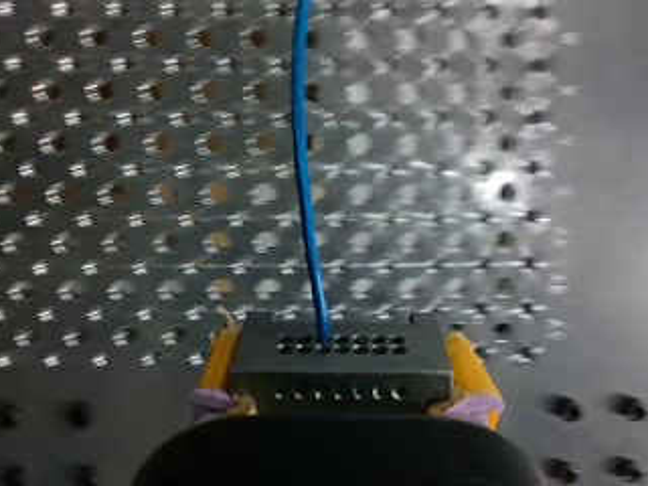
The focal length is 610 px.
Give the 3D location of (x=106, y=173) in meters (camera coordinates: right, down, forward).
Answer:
(-0.086, -0.028, 0.245)

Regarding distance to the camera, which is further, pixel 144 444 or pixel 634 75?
pixel 144 444

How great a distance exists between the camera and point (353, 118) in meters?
0.24

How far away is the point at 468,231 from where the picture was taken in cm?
25.2

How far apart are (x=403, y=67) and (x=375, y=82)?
0.01 meters

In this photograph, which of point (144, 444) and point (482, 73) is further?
point (144, 444)

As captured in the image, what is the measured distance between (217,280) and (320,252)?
0.04 metres

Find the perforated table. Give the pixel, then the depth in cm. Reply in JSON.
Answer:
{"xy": [55, 203], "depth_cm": 24.6}

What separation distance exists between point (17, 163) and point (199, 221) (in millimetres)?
73

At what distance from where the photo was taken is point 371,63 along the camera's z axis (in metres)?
0.24

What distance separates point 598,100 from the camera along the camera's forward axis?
24.5 cm

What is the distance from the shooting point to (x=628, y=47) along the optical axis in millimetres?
242

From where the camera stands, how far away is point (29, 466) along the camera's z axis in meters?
0.27

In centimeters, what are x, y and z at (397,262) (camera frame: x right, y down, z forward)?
(3.1, 0.8, 25.4)

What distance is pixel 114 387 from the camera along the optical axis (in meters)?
0.26

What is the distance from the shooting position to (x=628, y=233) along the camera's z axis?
0.25 metres

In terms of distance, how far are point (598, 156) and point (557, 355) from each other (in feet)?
0.28
